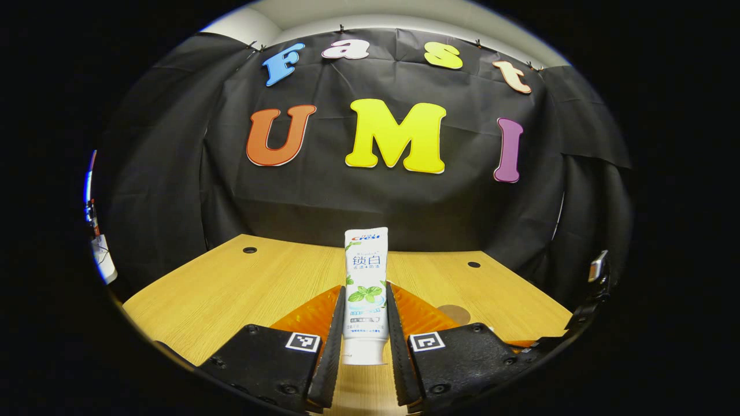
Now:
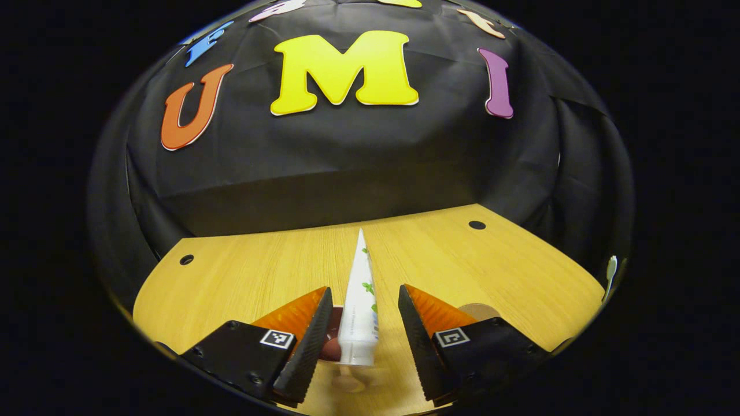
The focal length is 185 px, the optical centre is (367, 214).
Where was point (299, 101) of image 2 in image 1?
[366, 159]
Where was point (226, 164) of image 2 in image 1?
[304, 191]
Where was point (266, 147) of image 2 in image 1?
[337, 187]
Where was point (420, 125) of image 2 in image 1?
[441, 188]
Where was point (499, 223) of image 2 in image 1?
[492, 265]
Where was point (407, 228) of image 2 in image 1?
[421, 260]
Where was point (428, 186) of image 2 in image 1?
[442, 233]
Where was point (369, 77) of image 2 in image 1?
[414, 148]
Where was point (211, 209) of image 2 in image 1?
[281, 219]
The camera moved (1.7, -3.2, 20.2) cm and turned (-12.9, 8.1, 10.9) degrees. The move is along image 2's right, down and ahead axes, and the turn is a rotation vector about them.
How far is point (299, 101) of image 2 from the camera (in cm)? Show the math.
Same point in image 1: (366, 159)
Lens distortion: too large to triangulate
Estimated depth: about 32.5 cm
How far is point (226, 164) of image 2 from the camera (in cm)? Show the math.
Same point in image 1: (304, 191)
Lens distortion: too large to triangulate
Estimated depth: about 33.6 cm
